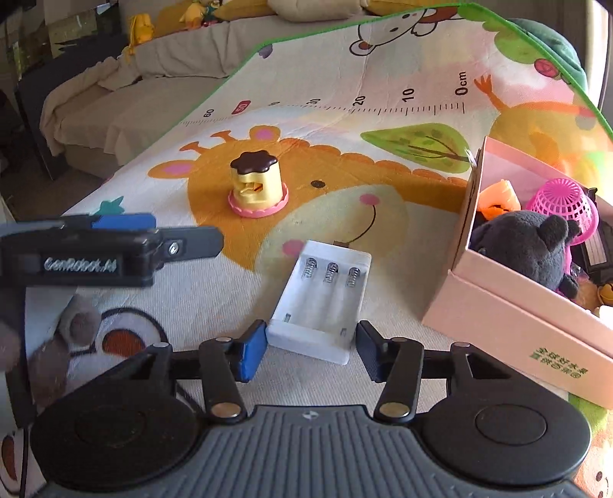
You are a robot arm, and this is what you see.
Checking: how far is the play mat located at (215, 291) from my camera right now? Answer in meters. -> 0.193
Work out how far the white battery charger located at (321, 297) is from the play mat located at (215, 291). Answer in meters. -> 0.084
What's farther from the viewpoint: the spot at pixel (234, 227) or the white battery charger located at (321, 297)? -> spot at pixel (234, 227)
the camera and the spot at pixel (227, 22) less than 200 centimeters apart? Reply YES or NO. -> YES
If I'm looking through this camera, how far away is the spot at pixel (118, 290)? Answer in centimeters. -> 19.0
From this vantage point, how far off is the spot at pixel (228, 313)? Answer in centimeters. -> 18.1
